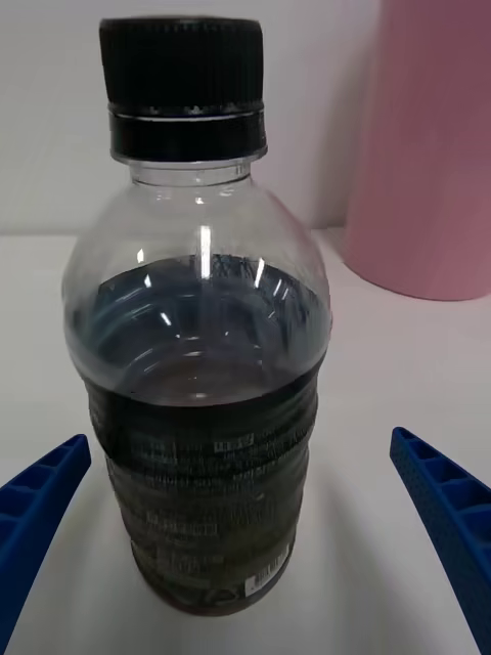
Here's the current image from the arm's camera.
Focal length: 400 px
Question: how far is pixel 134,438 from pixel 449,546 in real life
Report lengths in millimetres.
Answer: About 84 mm

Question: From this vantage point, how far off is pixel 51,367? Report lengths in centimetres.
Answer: About 26.7 cm

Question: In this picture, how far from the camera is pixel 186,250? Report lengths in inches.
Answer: About 3.2 in

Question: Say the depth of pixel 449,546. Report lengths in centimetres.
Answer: About 10.2 cm

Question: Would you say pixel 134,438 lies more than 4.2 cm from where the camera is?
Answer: Yes

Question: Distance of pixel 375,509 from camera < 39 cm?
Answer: Yes

